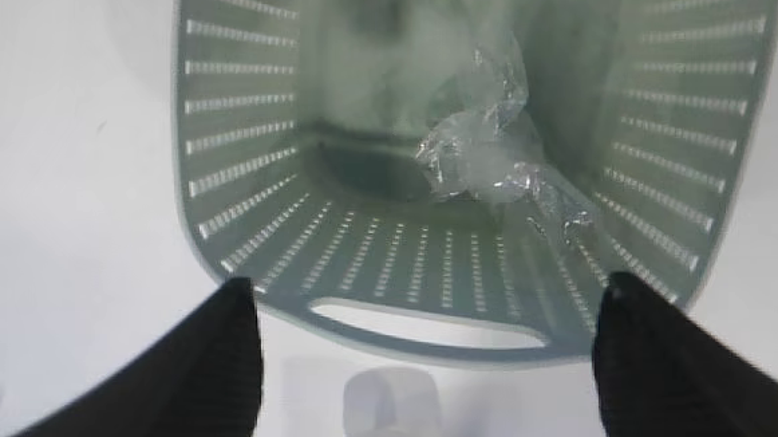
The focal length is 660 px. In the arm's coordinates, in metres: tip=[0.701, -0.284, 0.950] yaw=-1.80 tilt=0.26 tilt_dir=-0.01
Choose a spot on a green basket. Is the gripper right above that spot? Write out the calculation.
Green basket: at (402, 262)
Spot straight below the gripper: (438, 159)
Offset right in the picture ≈ -0.011 m
Offset up in the picture ≈ -0.030 m
Picture right, in the arm's axes = (cos(yaw), sin(yaw)) = (cos(-1.80), sin(-1.80)) = (-0.227, -0.974)
Picture up, in the arm's axes = (-sin(yaw), cos(yaw)) = (0.974, -0.227)
Move = offset right × picture right + offset up × picture up = -0.011 × (-0.227, -0.974) + (-0.030) × (0.974, -0.227) = (-0.027, 0.018) m
New position = tip + move = (0.701, -0.284) + (-0.027, 0.018) = (0.674, -0.266) m
Distance to move = √((-0.027)² + 0.018²) = 0.032 m
Lined up (within 0.02 m)? 0.032 ≥ 0.02, so no
